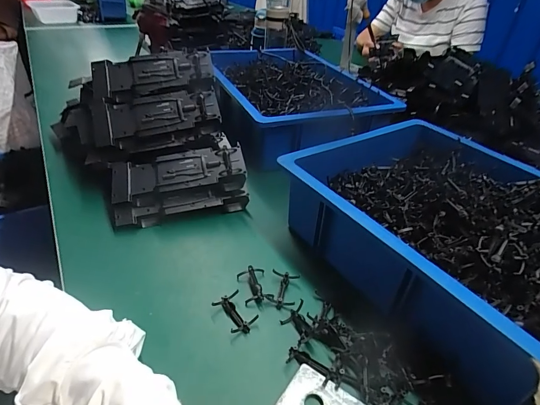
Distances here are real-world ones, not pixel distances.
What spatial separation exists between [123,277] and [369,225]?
0.306 metres

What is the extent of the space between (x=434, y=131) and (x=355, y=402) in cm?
45.6

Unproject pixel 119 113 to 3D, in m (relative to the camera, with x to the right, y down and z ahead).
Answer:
(-0.244, -0.144, 0.563)

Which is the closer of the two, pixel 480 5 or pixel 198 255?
pixel 198 255

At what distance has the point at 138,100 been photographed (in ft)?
1.855

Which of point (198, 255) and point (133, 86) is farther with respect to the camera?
point (133, 86)

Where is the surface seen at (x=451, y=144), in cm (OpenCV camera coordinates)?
(29.2, -9.3, 56.0)

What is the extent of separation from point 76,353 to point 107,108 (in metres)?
0.415

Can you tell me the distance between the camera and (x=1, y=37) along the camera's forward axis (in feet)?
6.150

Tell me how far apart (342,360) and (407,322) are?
81 millimetres

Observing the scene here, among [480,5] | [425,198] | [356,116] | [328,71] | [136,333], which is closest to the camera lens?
[136,333]

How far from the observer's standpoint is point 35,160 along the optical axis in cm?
144.1

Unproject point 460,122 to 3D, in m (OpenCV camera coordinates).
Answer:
(0.403, -0.170, 0.736)

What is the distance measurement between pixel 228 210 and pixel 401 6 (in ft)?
4.457

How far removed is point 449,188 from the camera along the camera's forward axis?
42.5cm

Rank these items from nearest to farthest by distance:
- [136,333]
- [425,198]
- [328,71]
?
[136,333], [425,198], [328,71]

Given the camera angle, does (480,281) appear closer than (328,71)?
Yes

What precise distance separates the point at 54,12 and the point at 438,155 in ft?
6.026

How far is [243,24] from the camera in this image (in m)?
1.524

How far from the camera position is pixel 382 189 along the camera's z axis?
1.572ft

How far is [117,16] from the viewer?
1.714 metres

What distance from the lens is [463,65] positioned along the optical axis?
0.815m

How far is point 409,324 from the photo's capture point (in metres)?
0.367
